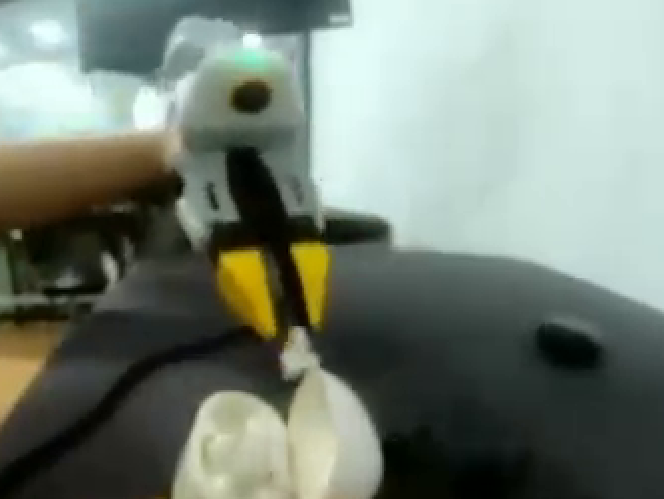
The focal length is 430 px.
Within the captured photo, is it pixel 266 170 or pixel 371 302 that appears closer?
pixel 266 170

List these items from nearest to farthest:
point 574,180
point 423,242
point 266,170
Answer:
point 266,170, point 574,180, point 423,242

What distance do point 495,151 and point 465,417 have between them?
0.818m

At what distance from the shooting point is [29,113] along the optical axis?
82.95 inches

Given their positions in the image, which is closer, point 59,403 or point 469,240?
point 59,403

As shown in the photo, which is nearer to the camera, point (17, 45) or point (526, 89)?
point (526, 89)

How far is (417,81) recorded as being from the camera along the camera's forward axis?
3.910ft

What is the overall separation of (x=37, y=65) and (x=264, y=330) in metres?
2.862

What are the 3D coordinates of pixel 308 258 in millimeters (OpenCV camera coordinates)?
(-13, 5, 240)

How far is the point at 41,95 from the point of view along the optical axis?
2.120 metres

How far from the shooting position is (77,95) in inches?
87.03

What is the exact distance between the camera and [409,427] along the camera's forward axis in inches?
6.96

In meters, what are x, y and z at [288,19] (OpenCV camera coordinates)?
(-0.050, -0.395, 0.652)

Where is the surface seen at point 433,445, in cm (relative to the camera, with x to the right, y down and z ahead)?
(4.6, 7.9, 16.2)

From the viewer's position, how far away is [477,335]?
12.44 inches

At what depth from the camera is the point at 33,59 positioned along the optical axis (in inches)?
80.74

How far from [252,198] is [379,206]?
1335 millimetres

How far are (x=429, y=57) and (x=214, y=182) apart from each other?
1.055 m

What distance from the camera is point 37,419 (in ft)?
0.471

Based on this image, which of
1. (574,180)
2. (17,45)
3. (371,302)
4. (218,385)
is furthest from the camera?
(17,45)

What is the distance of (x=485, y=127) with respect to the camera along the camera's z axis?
909 mm

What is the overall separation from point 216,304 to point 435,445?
9.51 inches

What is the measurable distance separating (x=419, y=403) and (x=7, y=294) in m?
2.492
